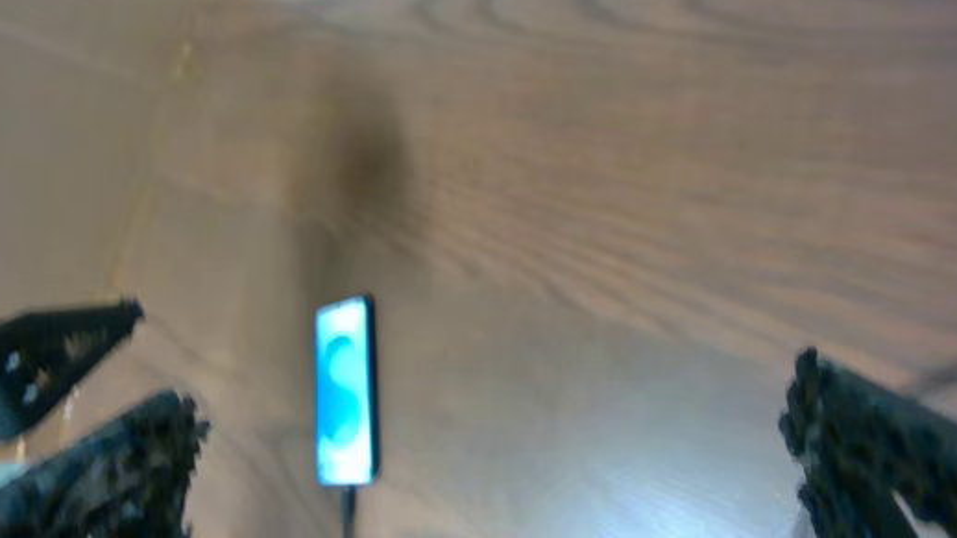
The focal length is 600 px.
The phone at (x=348, y=402), length end to end, in centimeters?
=> My estimate is 16.3 centimetres.
Find the depth of the phone at (x=348, y=402). Answer in centimeters.
=> Approximately 54.0 centimetres.
